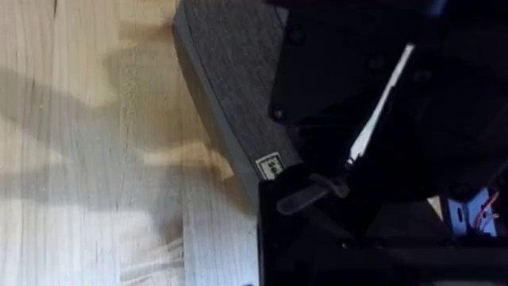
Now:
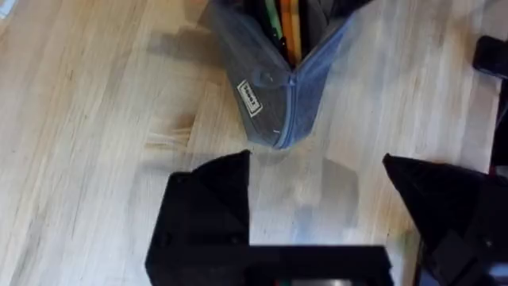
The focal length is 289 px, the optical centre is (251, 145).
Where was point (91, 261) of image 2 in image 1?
out of view
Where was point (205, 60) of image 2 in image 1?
[170, 134]
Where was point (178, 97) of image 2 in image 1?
[148, 199]
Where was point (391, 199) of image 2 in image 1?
hidden
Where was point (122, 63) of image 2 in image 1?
[38, 177]
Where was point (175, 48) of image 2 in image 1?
[120, 128]
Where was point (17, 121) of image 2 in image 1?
out of view
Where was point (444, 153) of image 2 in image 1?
hidden
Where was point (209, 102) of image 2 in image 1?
[194, 190]
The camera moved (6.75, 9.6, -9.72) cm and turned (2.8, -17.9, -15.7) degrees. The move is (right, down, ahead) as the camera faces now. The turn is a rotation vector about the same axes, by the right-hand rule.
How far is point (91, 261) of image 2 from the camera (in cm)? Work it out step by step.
In image 1: out of view, so can't triangulate
Estimated depth ≈ 31.0 cm
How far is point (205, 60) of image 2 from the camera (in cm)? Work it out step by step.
In image 1: (170, 134)
Lens distortion: small
With the camera's turn undone = (170, 134) rotated by (-2.8, 17.9, 15.7) degrees = (265, 140)
Shift in y = 140 - 60 = 80 px
Pixels from centre = 140 - 145 = -5 px
Depth = (focal length · move down - pixels from centre · move ahead) / shift = (289 · 9.6 - (-5) · (-9.72)) / 80 = (2774.4 - 48.6) / 80 = 2725.8 / 80 = 34.1 cm
